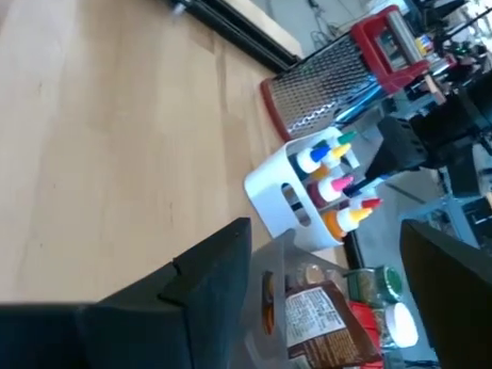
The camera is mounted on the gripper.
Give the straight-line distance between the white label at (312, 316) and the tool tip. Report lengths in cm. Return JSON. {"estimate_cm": 22.5}
